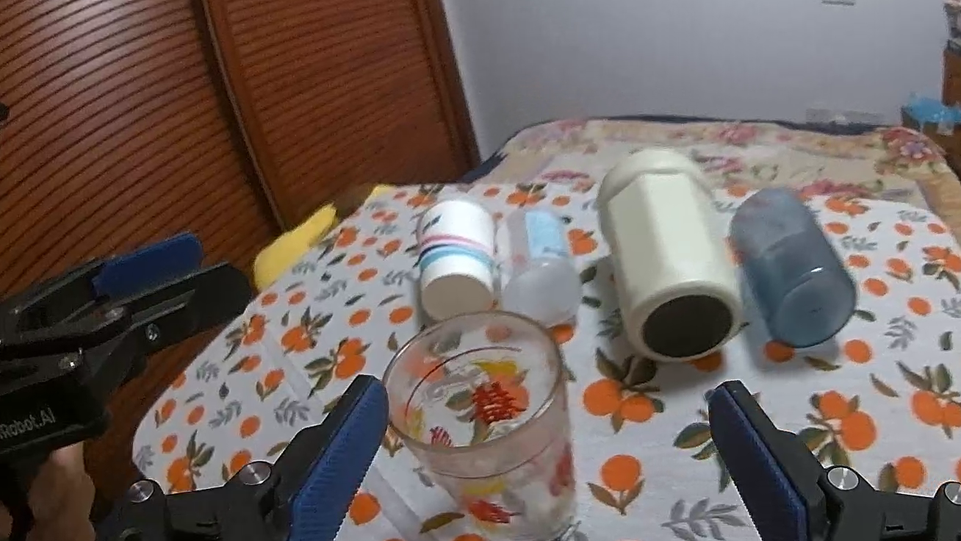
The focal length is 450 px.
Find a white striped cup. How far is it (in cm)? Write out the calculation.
Location: (455, 260)
Edges: (417, 260), (496, 258)
Apparent span = sqrt((496 - 417)^2 + (260 - 258)^2) = 79 px
True span ≈ 5.9 cm
Depth = focal length * true span / apparent span = 450 * 5.9 / 79 = 33.6 cm
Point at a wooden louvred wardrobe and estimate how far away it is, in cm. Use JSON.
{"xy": [194, 29], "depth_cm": 59.6}
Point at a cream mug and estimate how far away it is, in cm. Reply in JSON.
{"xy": [668, 253], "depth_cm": 24.7}
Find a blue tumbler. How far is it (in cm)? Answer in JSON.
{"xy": [789, 264], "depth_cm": 24.3}
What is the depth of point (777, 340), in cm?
25.4
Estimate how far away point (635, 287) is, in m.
0.249
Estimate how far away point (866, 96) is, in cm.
169.3
